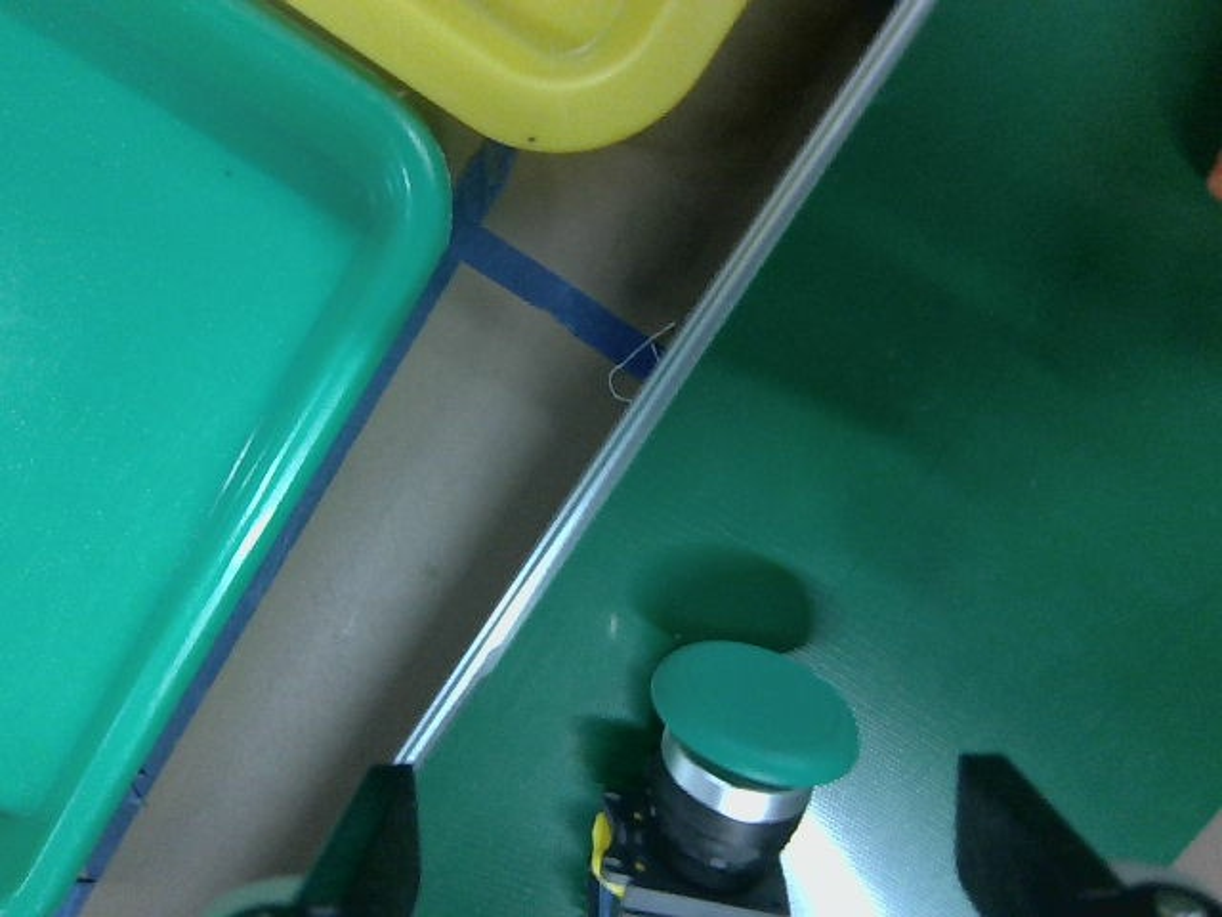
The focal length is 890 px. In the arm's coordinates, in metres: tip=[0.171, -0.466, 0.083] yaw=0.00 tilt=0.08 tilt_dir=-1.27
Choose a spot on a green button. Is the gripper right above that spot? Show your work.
Green button: pixel (739, 705)
Where the gripper would land: (675, 747)
Gap right in the picture ≈ 0.013 m
Gap up in the picture ≈ 0.007 m
Picture right, in the arm's axes = (cos(yaw), sin(yaw)) = (cos(0.00), sin(0.00)) = (1.000, 0.000)
Picture up, in the arm's axes = (-sin(yaw), cos(yaw)) = (0.000, 1.000)
Move = gap right × picture right + gap up × picture up = 0.013 × (1.000, 0.000) + 0.007 × (0.000, 1.000) = (0.013, 0.007) m
New position = tip + move = (0.171, -0.466) + (0.013, 0.007) = (0.184, -0.459) m
Length of the move = √(0.013² + 0.007²) = 0.015 m
Lined up (within 0.02 m)? 0.015 < 0.02, so yes
